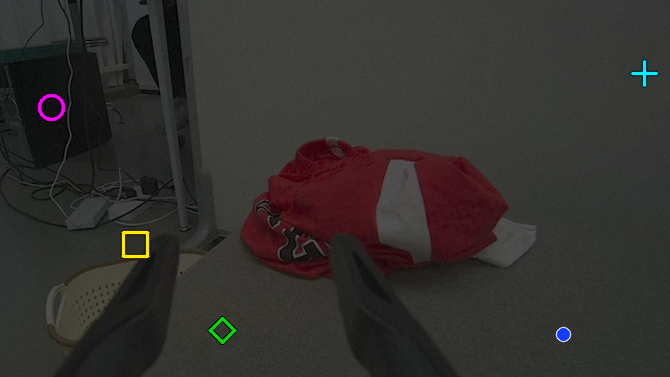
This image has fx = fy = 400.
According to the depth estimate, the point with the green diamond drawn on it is 29.6 cm from the camera.
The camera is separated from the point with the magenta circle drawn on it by 161.1 cm.
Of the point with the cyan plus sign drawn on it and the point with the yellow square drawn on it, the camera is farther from the point with the yellow square drawn on it.
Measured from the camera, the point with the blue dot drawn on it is 30.0 cm away.
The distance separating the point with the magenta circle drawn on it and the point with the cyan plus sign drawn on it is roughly 197.3 cm.
